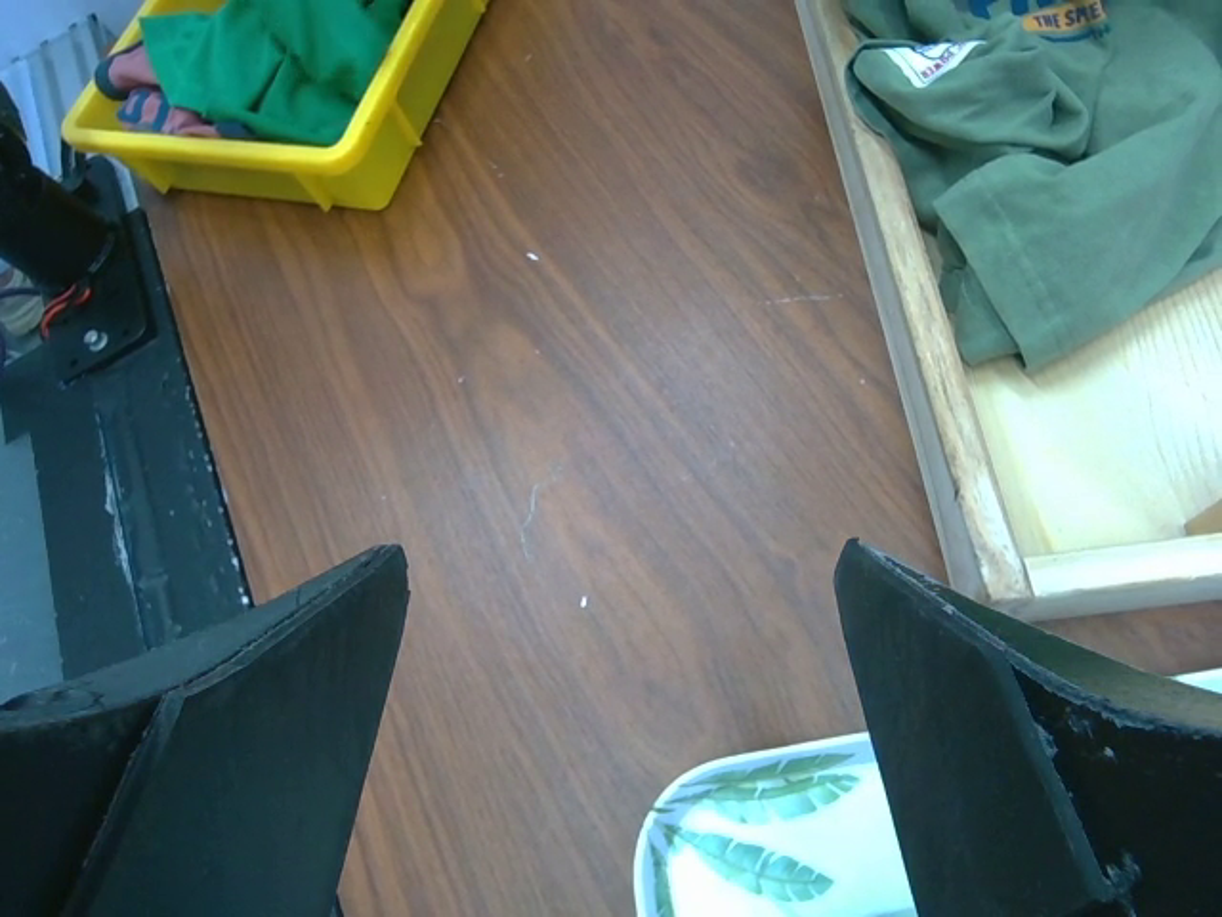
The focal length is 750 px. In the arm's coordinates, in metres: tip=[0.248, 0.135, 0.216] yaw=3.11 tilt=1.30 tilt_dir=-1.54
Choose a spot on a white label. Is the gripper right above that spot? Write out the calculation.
White label: at (927, 62)
Spot straight below the gripper: (726, 695)
Error right in the image ~ 0.113 m
Error up in the image ~ 0.261 m
Image right, in the arm's axes = (cos(yaw), sin(yaw)) = (cos(3.11), sin(3.11)) = (-1.000, 0.032)
Image up, in the arm's axes = (-sin(yaw), cos(yaw)) = (-0.032, -1.000)
Move = error right * image right + error up * image up = 0.113 * (-1.000, 0.032) + 0.261 * (-0.032, -1.000) = (-0.121, -0.257) m
Goal = tip + move = (0.248, 0.135) + (-0.121, -0.257) = (0.127, -0.122) m
Distance to move = sqrt((-0.121)**2 + (-0.257)**2) = 0.284 m
Lined up (within 0.02 m)? 0.284 >= 0.02, so no
